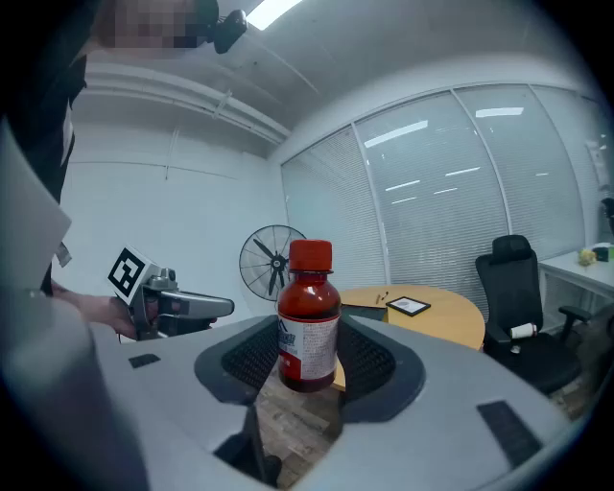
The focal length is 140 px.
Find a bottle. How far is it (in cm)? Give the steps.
Position in the image: (310, 302)
Edge pixels: (278, 315), (340, 315)
Size in pixels = 340 - 278 = 62 px
Actual size ≈ 4.4 cm
Depth = focal length × actual size / size in pixels = 140 × 4.4 / 62 = 9.9 cm
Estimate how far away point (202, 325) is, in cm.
16.7
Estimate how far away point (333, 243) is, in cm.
150.1
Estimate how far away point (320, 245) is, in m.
0.103
